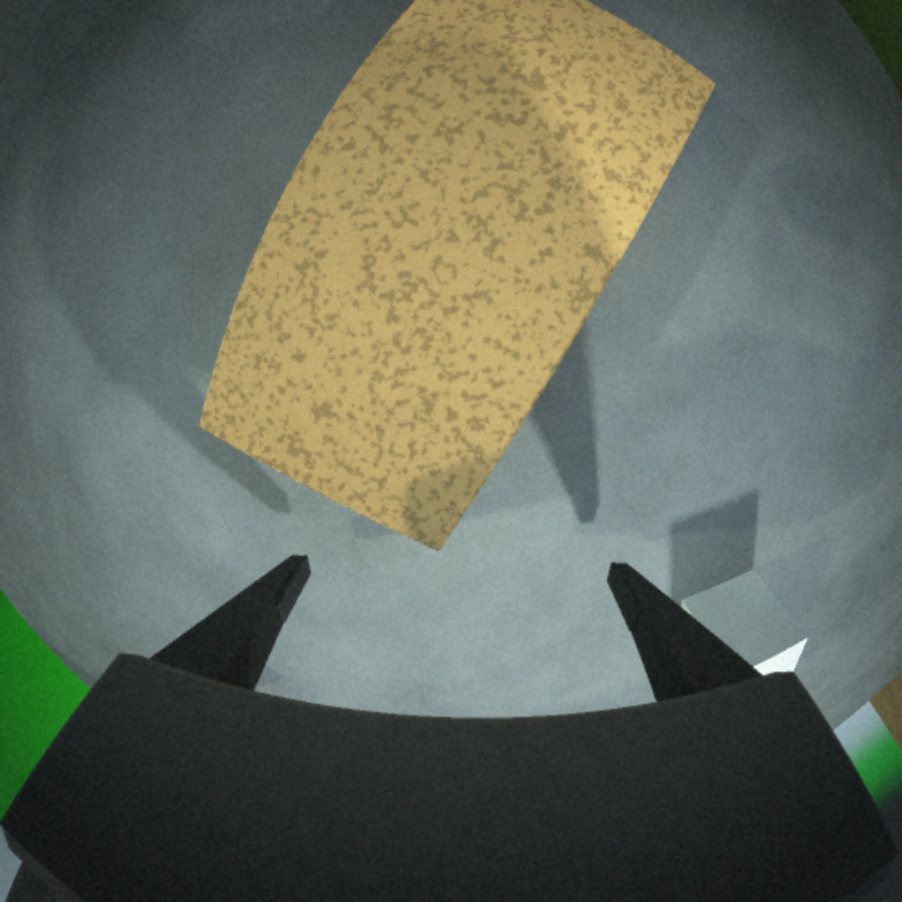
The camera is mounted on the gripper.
end effector approach distance the surface at <42, 268> ... 0.011 m
end effector approach distance the surface at <364, 47> ... 0.009 m
end effector approach distance the surface at <319, 521> ... 0.015 m
the box at <446, 250> from gripper fingertips ... 0.096 m
the surface at <364, 47> L-R distance from jaws ... left 0.030 m
finger alignment to the surface at <319, 521> ... left 0.051 m, up 0.009 m
required lateral move for the surface at <42, 268> ... left
